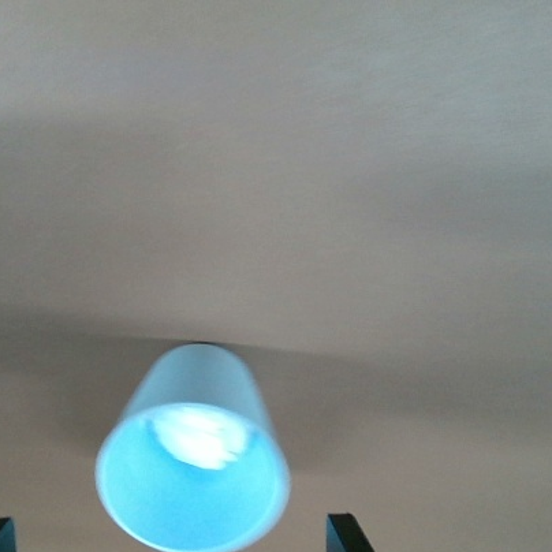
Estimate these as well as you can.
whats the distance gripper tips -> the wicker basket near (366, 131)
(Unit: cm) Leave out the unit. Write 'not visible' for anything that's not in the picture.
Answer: not visible
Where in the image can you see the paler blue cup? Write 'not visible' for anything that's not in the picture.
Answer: (194, 458)
